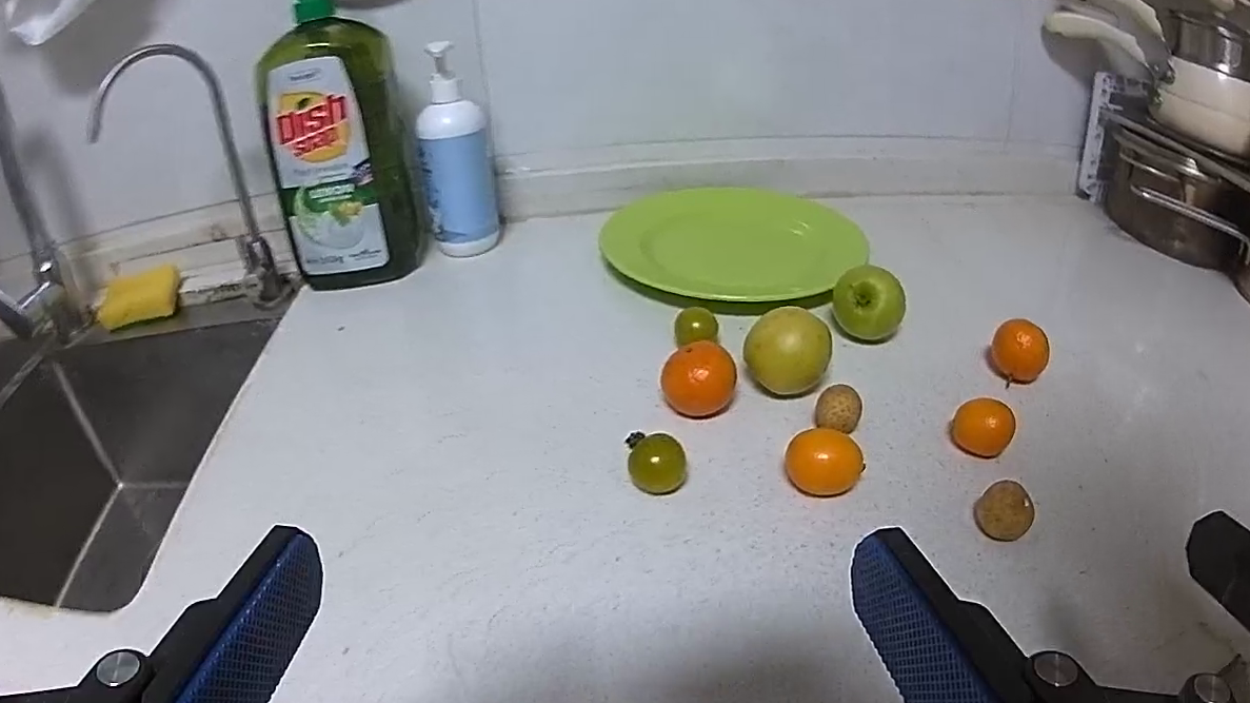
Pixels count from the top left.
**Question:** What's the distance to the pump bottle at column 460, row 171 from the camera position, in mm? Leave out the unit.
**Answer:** 509

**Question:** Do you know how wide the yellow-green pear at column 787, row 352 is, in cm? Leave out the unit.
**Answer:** 5.1

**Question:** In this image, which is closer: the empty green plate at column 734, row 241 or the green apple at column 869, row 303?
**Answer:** green apple

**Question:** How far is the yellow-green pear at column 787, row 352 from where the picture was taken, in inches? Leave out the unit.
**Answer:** 13.3

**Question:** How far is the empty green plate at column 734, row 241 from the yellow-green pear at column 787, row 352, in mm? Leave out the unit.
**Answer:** 213

